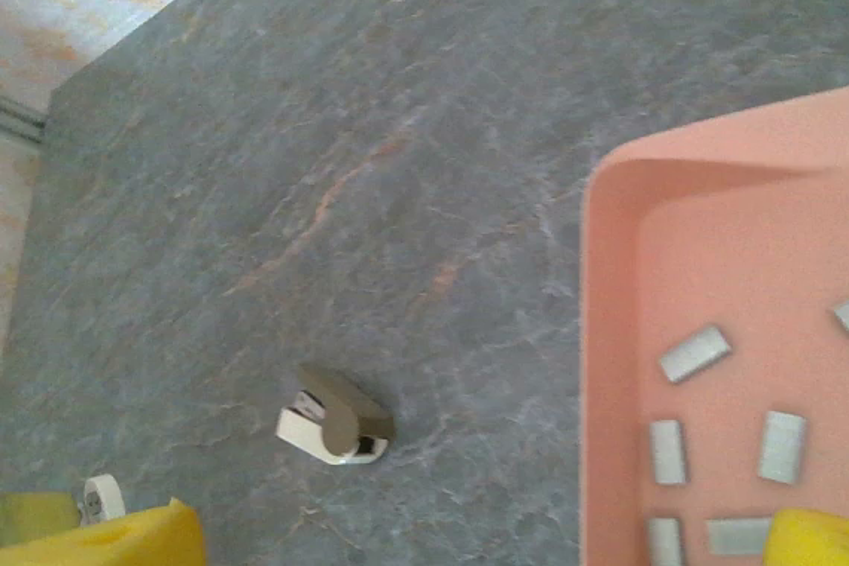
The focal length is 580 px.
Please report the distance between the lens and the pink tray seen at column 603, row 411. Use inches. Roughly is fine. The depth is 8 inches.
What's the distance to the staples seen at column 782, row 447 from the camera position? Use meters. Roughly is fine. I'd say 0.20 meters.
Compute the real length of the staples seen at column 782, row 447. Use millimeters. around 24 millimeters
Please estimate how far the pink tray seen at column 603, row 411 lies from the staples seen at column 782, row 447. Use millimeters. I'd say 62 millimeters.
